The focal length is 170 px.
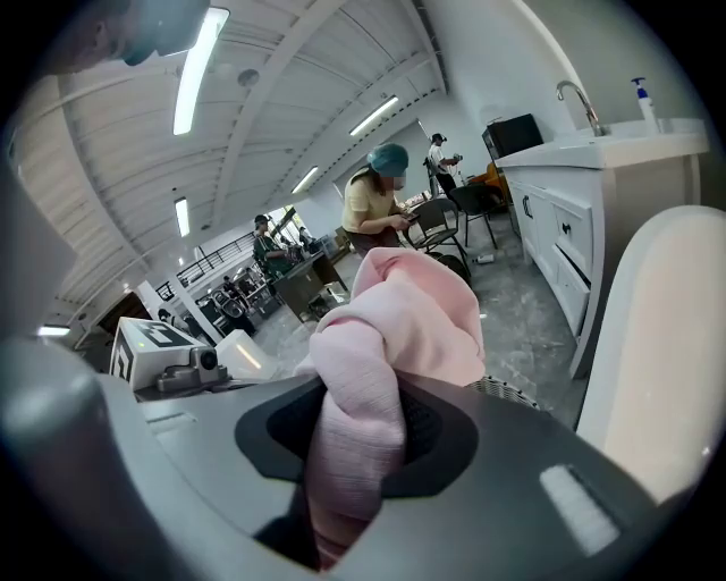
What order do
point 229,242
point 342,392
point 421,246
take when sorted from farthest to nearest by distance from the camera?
point 229,242 > point 421,246 > point 342,392

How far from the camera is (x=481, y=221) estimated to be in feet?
6.453

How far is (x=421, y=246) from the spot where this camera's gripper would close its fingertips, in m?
1.319

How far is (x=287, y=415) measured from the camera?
0.061 m

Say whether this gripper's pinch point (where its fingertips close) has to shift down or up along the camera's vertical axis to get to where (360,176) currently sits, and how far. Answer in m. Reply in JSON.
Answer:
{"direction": "up", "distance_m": 0.693}

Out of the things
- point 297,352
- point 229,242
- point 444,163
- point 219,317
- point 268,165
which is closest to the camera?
point 297,352

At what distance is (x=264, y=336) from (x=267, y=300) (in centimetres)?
180.1

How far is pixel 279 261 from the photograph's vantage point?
220.9cm

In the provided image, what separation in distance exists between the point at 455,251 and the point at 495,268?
0.652 m

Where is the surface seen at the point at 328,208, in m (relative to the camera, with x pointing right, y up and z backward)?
(-1.005, 2.478, -4.979)

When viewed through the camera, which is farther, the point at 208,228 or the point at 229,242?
the point at 229,242

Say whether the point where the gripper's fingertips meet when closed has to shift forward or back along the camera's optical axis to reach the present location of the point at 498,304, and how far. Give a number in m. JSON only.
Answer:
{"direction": "forward", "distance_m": 0.725}

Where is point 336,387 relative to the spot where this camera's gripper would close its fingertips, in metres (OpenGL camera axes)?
(-0.005, 0.004, 0.030)

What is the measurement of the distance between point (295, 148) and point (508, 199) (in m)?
3.818

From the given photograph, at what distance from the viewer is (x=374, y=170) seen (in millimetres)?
852

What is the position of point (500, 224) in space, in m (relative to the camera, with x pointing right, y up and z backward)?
(1.646, 0.745, -1.594)

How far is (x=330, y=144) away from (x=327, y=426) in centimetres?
481.6

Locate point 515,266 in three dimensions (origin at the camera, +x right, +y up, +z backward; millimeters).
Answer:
(1118, 155, -971)

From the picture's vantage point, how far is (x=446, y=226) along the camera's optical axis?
55.04 inches

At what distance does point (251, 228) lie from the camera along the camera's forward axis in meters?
4.528

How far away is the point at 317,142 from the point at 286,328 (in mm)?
3886

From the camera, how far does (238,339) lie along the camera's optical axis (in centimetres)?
146.3

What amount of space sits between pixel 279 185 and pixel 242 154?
6.788 feet

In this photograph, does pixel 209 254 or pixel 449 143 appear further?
pixel 209 254

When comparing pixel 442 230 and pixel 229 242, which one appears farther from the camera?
pixel 229 242

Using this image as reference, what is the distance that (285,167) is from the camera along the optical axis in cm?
333.2

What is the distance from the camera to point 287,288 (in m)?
2.080
